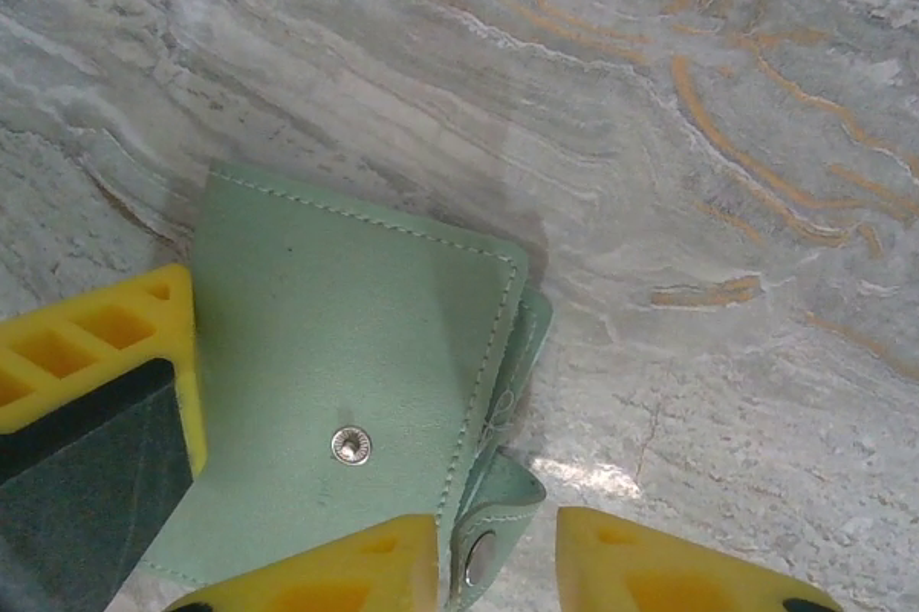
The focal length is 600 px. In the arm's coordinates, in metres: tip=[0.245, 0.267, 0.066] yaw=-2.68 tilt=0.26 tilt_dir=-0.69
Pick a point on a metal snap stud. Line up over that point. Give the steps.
Metal snap stud: pixel (352, 442)
Where the gripper would land: (519, 418)
Error right in the picture ≈ -0.036 m
Error up in the picture ≈ -0.001 m
Picture right, in the arm's axes = (cos(yaw), sin(yaw)) = (cos(-2.68), sin(-2.68)) = (-0.895, -0.445)
Picture up, in the arm's axes = (-sin(yaw), cos(yaw)) = (0.445, -0.895)
Move = error right × picture right + error up × picture up = -0.036 × (-0.895, -0.445) + (-0.001) × (0.445, -0.895) = (0.032, 0.017) m
Goal = tip + move = (0.245, 0.267) + (0.032, 0.017) = (0.277, 0.284) m
Distance to move = √(0.032² + 0.017²) = 0.036 m
Already lined up (within 0.02 m)? 0.036 ≥ 0.02, so no
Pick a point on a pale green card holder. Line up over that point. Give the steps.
Pale green card holder: pixel (383, 320)
Where the gripper would land: (519, 418)
Error right in the picture ≈ -0.028 m
Error up in the picture ≈ 0.027 m
Picture right, in the arm's axes = (cos(yaw), sin(yaw)) = (cos(-2.68), sin(-2.68)) = (-0.895, -0.445)
Picture up, in the arm's axes = (-sin(yaw), cos(yaw)) = (0.445, -0.895)
Move = error right × picture right + error up × picture up = -0.028 × (-0.895, -0.445) + 0.027 × (0.445, -0.895) = (0.037, -0.012) m
Goal = tip + move = (0.245, 0.267) + (0.037, -0.012) = (0.282, 0.255) m
Distance to move = √(0.037² + (-0.012)²) = 0.039 m
Already lined up (within 0.02 m)? 0.039 ≥ 0.02, so no
